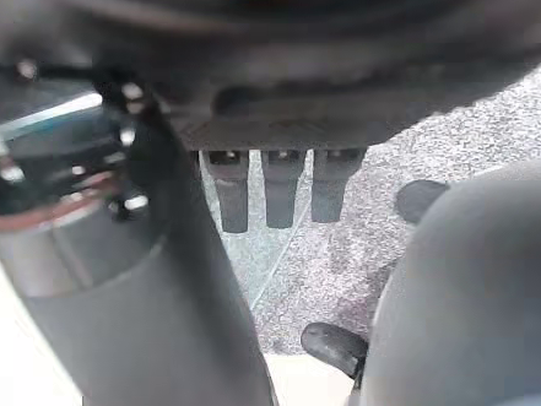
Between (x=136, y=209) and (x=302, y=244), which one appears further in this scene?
(x=302, y=244)

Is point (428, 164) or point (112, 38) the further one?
point (428, 164)

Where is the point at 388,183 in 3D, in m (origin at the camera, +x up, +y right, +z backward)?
(0.029, 0.184, -0.608)

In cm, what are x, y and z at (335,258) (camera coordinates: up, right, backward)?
(-9.6, 11.0, -63.8)

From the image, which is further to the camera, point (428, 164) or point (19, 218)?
point (428, 164)

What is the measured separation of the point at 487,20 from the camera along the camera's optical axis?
0.057 meters

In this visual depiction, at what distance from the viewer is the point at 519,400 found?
0.092m

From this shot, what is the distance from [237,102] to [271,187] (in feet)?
0.208

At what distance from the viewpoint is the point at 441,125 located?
586 millimetres

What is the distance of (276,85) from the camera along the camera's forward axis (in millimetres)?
61

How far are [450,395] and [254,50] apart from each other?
4.15 inches

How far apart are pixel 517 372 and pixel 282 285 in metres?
0.583

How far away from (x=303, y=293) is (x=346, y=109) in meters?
0.616

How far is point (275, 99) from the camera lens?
0.064m

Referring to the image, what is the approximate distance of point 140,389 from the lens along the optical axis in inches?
2.61

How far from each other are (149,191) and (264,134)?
0.027m

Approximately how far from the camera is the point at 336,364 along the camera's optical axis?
1.919ft

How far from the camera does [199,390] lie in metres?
0.071

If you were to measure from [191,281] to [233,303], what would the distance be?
1.4 centimetres

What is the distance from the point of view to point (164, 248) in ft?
0.196

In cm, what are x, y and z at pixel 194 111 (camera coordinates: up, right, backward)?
(1.5, -1.3, -6.5)
